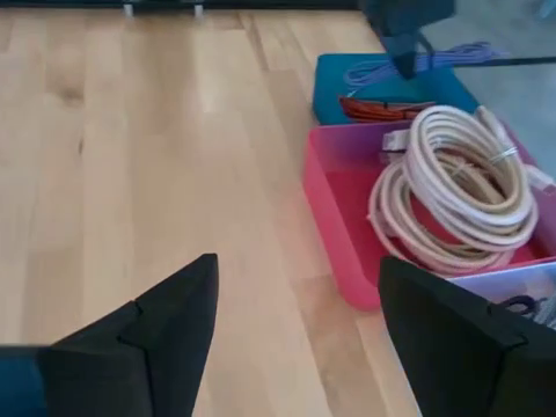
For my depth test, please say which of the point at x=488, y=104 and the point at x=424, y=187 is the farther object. the point at x=488, y=104
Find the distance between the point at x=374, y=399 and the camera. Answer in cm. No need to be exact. around 32 cm
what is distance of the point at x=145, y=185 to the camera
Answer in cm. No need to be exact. around 40 cm
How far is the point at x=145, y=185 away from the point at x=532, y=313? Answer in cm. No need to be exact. around 40 cm
